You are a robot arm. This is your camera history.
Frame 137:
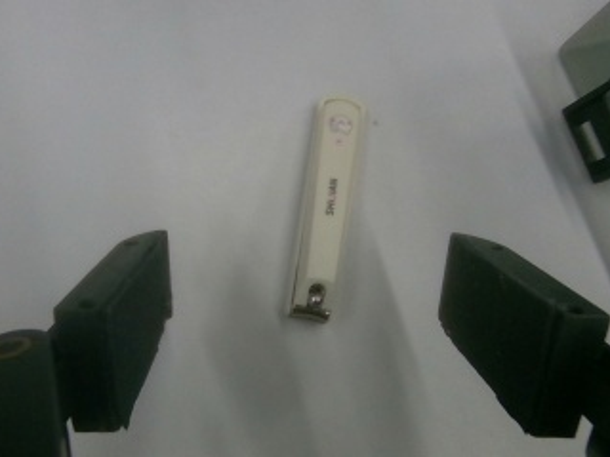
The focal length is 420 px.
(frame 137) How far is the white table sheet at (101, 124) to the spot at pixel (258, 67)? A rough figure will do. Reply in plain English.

The distance of the white table sheet at (101, 124) from the spot at pixel (258, 67) is about 0.05 m.

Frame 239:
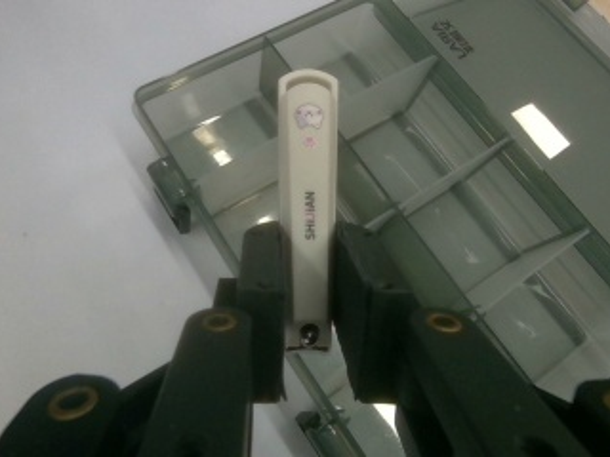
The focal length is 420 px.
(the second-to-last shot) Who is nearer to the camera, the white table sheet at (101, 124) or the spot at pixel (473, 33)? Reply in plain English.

Depth-wise, of the white table sheet at (101, 124) and the spot at pixel (473, 33), the nearer is the white table sheet at (101, 124).

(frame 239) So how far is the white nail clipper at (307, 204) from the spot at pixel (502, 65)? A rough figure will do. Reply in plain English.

Measured in 3D, the distance from the white nail clipper at (307, 204) to the spot at pixel (502, 65) is 0.21 m.

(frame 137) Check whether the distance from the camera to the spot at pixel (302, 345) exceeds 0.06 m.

Yes

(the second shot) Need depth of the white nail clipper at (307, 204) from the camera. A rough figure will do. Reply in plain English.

From the look of it, the white nail clipper at (307, 204) is 0.09 m from the camera.

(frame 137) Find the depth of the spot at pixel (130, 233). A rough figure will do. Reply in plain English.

The distance from the camera to the spot at pixel (130, 233) is 0.12 m.

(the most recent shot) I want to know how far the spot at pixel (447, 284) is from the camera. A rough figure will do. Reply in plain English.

The spot at pixel (447, 284) is at a depth of 0.16 m.

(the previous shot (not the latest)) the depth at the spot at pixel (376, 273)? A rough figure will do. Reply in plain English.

The z-distance from the camera to the spot at pixel (376, 273) is 0.13 m.

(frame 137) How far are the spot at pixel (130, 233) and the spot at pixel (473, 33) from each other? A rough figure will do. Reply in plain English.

The spot at pixel (130, 233) and the spot at pixel (473, 33) sit about 0.14 m from each other.

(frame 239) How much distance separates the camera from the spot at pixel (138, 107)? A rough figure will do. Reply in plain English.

The spot at pixel (138, 107) lies at roughly 0.16 m from the camera.

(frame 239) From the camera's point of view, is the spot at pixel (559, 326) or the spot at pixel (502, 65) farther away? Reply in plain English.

From the camera's viewpoint, the farther of the spot at pixel (502, 65) and the spot at pixel (559, 326) is the spot at pixel (502, 65).

